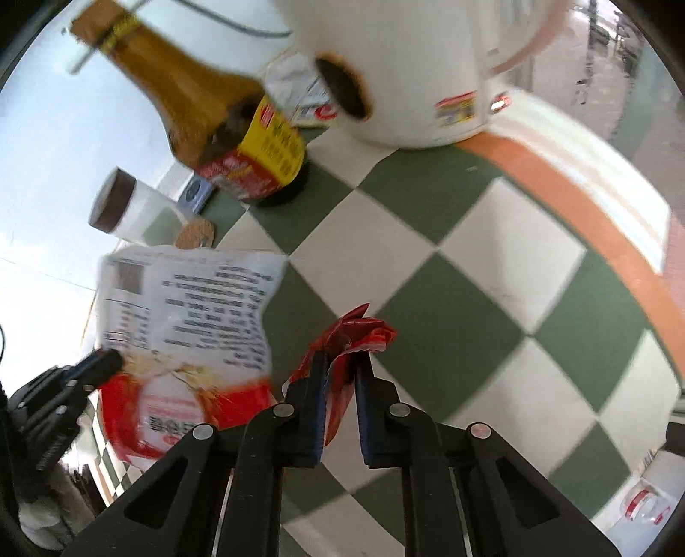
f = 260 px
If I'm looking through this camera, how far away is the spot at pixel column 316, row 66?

Around 13.1 cm.

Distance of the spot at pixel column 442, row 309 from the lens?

Around 14.5 cm.

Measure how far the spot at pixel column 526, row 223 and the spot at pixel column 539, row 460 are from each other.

Around 14.6 cm.

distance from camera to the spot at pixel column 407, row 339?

Around 14.9 cm.

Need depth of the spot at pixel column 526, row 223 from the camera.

Around 13.4 cm.

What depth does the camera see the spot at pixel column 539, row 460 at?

Around 9.7 cm.

